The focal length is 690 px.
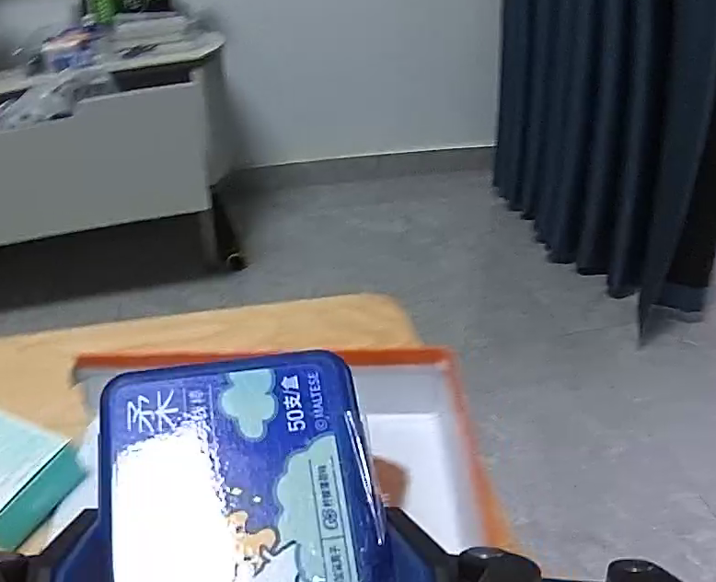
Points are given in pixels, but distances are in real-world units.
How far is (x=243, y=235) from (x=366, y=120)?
460 mm

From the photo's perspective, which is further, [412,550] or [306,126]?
[306,126]

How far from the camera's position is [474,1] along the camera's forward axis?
1.617m

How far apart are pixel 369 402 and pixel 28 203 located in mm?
924

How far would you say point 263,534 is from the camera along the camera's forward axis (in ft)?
0.385

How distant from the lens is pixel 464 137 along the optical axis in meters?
1.818

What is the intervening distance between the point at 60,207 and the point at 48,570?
1.157m

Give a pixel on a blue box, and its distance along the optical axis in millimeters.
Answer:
(244, 534), 117 millimeters

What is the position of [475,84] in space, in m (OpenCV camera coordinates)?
(0.322, -0.546, 1.740)

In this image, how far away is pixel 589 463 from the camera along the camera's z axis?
944 millimetres

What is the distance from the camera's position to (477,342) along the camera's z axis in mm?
1202

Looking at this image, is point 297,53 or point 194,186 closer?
point 194,186

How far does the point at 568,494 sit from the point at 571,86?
2.668 feet

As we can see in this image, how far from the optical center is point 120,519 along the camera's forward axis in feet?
0.383

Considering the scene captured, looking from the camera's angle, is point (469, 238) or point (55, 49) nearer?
point (55, 49)

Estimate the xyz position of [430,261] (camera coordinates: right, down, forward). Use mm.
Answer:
(155, -65, 1456)

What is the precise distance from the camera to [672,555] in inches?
31.38

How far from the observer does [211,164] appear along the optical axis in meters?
1.221
